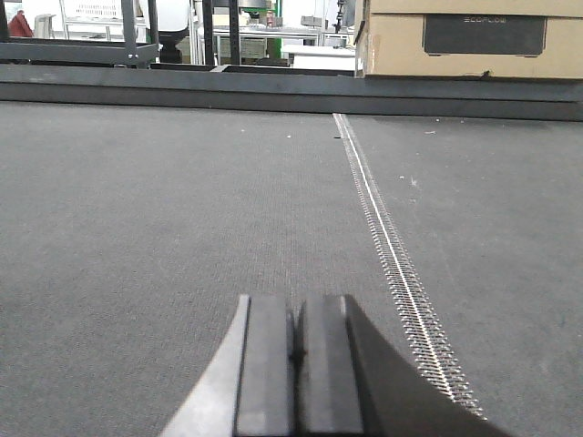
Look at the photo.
the brown cardboard box near (473, 37) observed depth (inches): 35.3
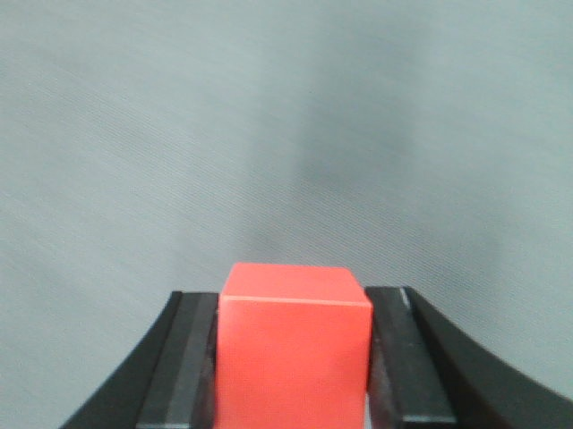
the block near (294, 349) observed depth (inches): 4.0
